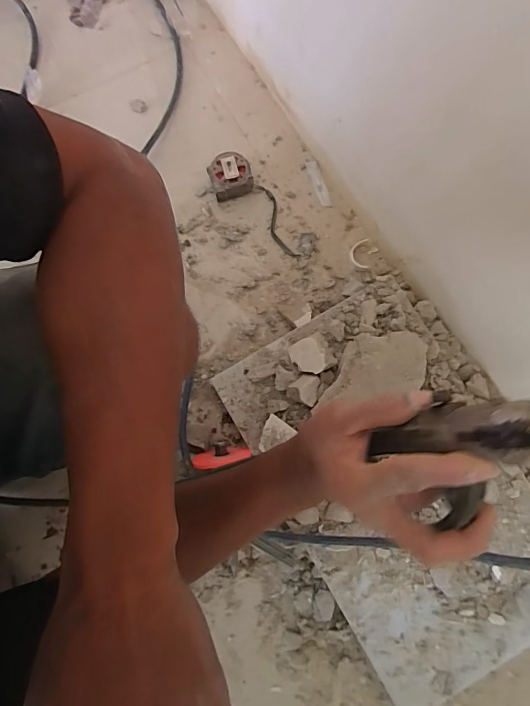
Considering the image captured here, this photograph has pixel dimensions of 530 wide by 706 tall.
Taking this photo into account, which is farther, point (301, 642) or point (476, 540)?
point (301, 642)

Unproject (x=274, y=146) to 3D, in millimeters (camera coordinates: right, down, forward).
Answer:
(15, -341, 703)

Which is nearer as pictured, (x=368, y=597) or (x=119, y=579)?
(x=119, y=579)

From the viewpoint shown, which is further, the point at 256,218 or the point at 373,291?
the point at 256,218

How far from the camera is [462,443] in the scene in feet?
0.742

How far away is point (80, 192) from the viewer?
22.5 centimetres

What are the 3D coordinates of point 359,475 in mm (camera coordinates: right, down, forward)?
(56, 73, 254)

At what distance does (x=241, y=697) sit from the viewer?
546mm

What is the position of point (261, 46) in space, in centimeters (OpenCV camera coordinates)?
(-0.6, -48.1, 66.6)

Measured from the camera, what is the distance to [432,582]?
1.790 feet

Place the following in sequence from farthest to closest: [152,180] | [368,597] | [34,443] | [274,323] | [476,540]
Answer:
1. [274,323]
2. [368,597]
3. [34,443]
4. [152,180]
5. [476,540]

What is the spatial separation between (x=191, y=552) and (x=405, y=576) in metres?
0.344

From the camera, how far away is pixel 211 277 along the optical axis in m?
0.659

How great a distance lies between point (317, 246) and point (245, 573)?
48.8cm

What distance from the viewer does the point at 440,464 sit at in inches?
8.93

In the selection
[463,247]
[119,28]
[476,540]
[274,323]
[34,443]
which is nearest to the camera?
[476,540]

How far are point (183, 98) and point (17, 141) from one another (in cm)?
60.4

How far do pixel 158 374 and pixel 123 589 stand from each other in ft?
0.335

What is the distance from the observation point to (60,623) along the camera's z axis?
0.189 meters

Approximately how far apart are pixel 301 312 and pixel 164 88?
0.454 meters

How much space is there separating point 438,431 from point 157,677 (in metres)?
0.178

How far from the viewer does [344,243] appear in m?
0.672

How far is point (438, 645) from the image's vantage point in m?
0.533
